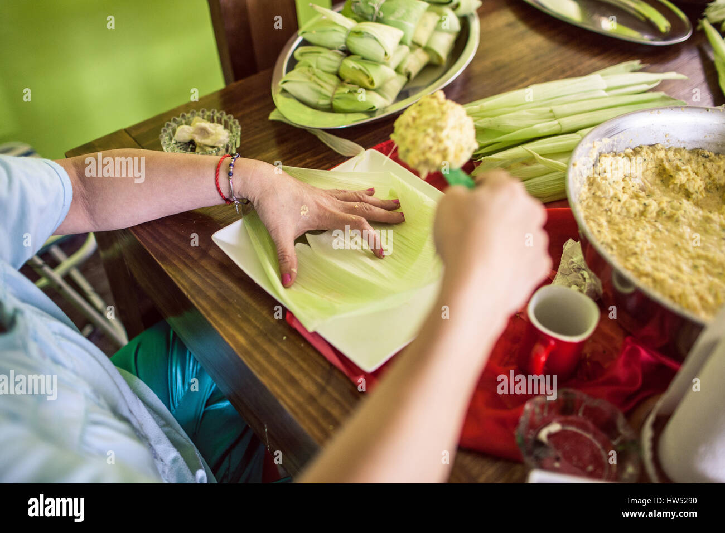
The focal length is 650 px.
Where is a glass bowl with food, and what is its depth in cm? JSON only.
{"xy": [201, 132], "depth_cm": 97.9}
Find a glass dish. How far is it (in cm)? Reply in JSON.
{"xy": [579, 438], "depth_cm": 60.8}
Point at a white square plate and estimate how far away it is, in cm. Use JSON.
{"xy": [359, 328], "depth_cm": 72.7}
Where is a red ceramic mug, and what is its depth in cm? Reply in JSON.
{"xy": [557, 330], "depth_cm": 68.1}
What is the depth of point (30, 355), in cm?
64.0
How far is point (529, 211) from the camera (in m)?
0.522
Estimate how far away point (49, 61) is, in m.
1.504
